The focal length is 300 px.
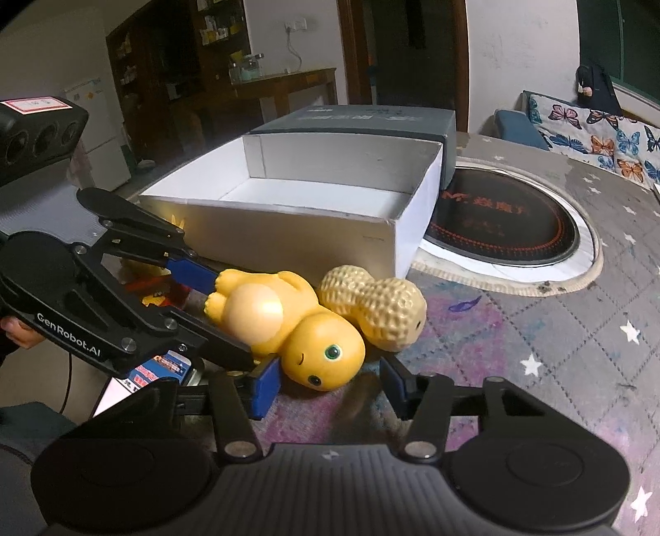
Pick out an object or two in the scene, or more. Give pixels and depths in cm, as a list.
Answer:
- table [536,330]: 17.7 cm

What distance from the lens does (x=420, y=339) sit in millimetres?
188

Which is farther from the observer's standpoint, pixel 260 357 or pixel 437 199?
pixel 437 199

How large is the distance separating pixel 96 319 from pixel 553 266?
1.076ft

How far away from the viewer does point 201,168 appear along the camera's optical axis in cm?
34.0

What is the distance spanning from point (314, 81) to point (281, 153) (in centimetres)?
170.9

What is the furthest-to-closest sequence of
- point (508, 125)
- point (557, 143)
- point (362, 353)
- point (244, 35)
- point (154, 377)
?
point (244, 35)
point (557, 143)
point (508, 125)
point (154, 377)
point (362, 353)

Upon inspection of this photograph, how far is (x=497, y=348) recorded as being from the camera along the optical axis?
17.3 cm

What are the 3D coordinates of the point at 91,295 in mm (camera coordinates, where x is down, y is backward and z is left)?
(5, -108, 108)

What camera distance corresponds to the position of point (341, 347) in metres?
0.136

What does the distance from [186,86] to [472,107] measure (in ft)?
11.534

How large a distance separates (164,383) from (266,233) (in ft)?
0.481

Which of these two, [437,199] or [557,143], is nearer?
[437,199]

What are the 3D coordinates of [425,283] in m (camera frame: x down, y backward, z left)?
(-0.001, -0.226, -0.073)

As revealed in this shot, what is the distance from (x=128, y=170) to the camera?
2.936 m

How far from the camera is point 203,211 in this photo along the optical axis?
22.9 cm

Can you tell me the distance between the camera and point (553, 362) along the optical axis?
156 millimetres

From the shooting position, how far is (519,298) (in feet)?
0.662
